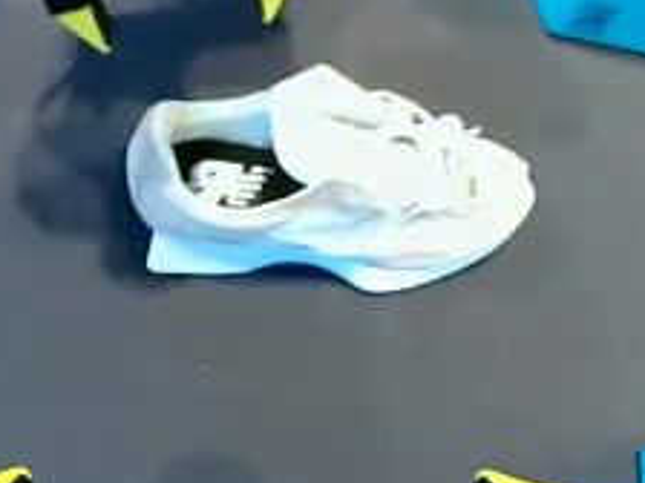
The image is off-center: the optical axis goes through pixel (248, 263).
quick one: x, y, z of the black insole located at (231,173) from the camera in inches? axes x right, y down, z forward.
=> (-0.6, -2.3, 15.9)
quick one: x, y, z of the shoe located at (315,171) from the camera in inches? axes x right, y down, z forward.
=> (1.4, -2.1, 14.0)
